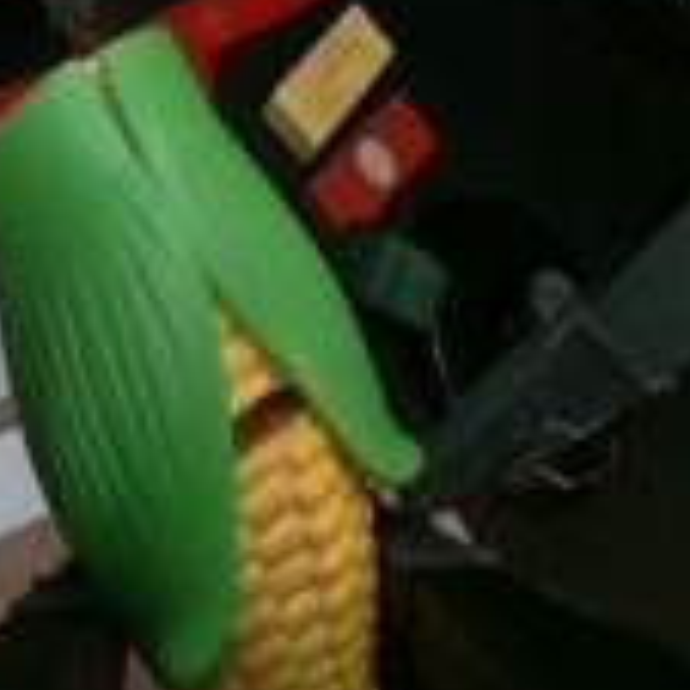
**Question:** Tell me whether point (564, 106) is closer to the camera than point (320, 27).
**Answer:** Nope.

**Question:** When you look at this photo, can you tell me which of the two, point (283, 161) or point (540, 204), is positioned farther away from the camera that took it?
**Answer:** Point (540, 204).

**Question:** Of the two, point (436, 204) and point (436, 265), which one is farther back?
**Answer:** Point (436, 204).

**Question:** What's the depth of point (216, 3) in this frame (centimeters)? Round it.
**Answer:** Approx. 39 cm.

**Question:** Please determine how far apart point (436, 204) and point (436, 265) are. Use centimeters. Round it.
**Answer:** Approx. 7 cm.

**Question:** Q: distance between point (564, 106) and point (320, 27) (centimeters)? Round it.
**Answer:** Approx. 13 cm.

